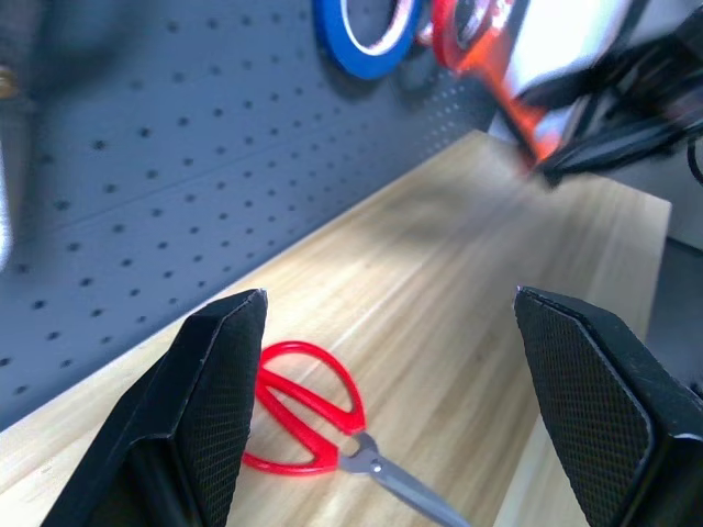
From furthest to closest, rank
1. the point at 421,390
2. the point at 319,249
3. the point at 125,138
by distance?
the point at 319,249
the point at 421,390
the point at 125,138

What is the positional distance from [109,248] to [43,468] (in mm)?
120

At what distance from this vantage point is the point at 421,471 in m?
0.239

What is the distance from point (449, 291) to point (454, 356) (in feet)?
0.225

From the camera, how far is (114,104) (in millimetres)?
218

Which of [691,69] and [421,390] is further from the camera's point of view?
[421,390]

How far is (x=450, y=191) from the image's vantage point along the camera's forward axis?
0.490 metres

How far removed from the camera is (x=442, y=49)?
0.368 m

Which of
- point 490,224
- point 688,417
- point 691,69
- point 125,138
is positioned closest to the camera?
point 688,417

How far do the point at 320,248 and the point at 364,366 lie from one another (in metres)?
0.127

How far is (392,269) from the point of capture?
373mm

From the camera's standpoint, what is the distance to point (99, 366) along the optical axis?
28.6 cm

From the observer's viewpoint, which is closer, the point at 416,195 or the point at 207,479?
the point at 207,479

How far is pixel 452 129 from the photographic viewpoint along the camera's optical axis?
0.608 m

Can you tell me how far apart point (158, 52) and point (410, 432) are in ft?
0.831

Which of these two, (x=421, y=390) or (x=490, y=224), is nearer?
(x=421, y=390)

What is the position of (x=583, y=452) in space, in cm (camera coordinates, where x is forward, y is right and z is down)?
(7.4, 4.0, 3.2)

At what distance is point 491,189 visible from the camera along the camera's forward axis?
51.2cm

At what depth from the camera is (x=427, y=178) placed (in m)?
0.503

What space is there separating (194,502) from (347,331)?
250mm

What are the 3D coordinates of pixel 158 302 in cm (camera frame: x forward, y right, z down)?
(30.4, -13.5, 2.6)

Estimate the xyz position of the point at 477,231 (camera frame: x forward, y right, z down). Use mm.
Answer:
(439, 128, -35)

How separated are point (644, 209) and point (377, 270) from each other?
40.2 centimetres
